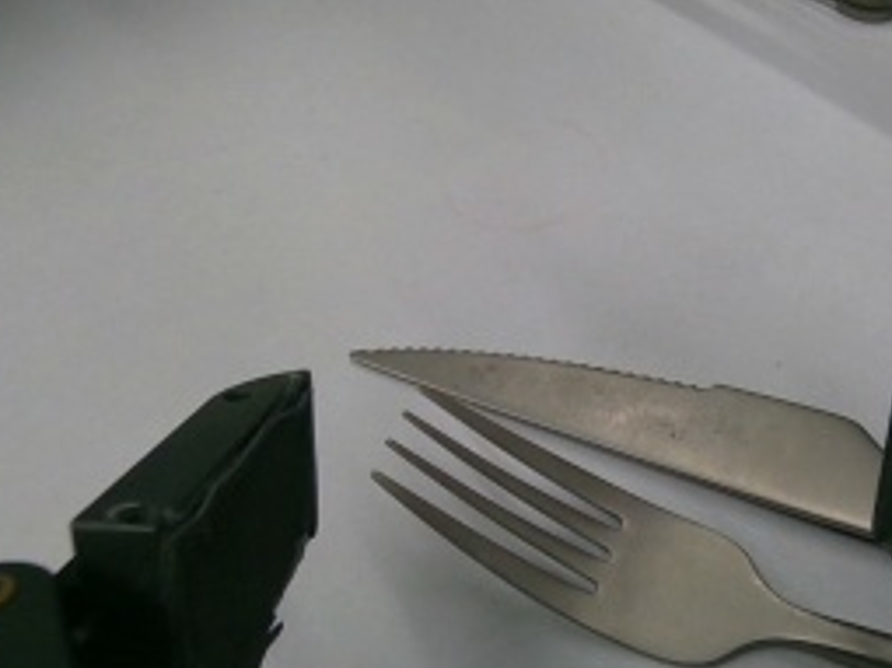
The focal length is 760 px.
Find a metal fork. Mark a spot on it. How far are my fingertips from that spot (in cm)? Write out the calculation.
Where the fingertips would meet: pixel (580, 401), depth ≈ 11.2 cm
Metal fork: pixel (662, 589), depth ≈ 12.0 cm
Forward = object depth - fingertip depth = 12.0 - 11.2 = 0.8 cm
Right of the fingertips ≈ 1.4 cm
Down from the fingertips ≈ 3.0 cm
Straight-line distance = √(forward² + right² + down²) = √(0.8² + 1.4² + 3.0²) = 3.4 cm
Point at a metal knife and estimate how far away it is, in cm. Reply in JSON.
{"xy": [774, 452], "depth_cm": 13.1}
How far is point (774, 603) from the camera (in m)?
0.117
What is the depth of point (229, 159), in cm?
19.8
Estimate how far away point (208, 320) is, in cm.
16.6
